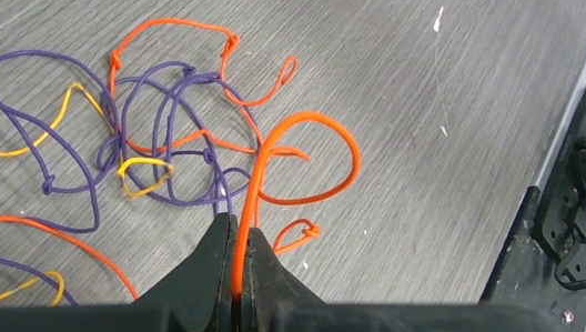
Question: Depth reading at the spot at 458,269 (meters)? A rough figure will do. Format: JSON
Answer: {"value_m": 0.34}

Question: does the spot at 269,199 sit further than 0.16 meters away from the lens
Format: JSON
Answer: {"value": true}

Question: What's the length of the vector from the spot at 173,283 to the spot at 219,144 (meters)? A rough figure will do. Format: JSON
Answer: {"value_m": 0.17}

